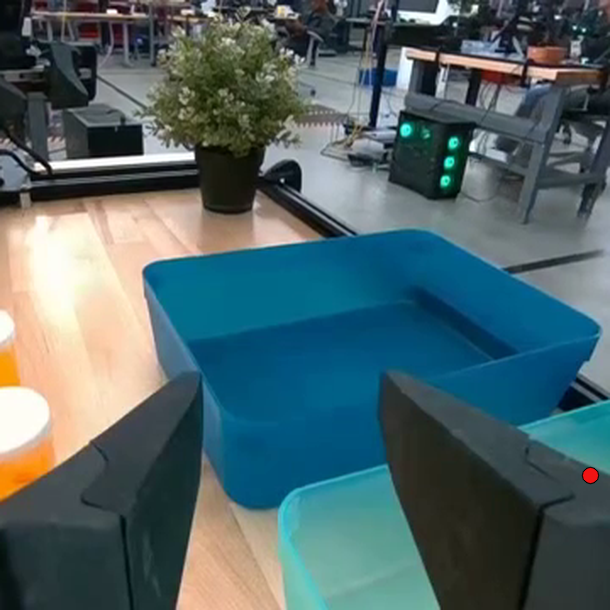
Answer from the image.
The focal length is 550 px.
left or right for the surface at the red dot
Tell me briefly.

right

